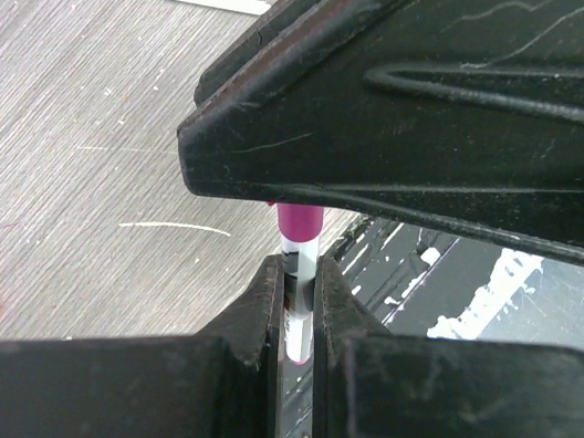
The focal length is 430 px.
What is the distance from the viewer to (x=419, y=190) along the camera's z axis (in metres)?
0.080

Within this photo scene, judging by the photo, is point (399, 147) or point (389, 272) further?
point (389, 272)

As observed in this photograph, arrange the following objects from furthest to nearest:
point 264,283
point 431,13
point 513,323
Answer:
1. point 513,323
2. point 264,283
3. point 431,13

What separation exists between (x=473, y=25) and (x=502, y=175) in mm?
28

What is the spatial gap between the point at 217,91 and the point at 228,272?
0.257 metres

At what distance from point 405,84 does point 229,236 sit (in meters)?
0.264

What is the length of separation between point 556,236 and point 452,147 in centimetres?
2.4

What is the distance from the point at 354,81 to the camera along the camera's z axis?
7.1 centimetres

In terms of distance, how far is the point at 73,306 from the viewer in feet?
1.041

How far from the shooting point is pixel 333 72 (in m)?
0.070

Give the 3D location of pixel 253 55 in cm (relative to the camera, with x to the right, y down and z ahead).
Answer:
(-0.7, -2.9, 7.6)

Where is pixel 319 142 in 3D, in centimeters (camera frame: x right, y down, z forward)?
(0.5, -1.4, 7.8)

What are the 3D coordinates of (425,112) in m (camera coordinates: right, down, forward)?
(0.023, -0.018, 0.073)

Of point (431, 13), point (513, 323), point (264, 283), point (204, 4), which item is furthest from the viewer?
point (513, 323)

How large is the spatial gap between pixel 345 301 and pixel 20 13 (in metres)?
0.325

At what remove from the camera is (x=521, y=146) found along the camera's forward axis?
76mm

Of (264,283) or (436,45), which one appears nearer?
(436,45)

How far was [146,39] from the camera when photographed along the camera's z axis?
0.308m

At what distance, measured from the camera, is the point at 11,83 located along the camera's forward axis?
30.2 centimetres

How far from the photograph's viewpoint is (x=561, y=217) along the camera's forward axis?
0.075 m

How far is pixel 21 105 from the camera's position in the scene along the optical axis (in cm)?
30.4

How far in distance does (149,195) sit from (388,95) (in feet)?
0.892
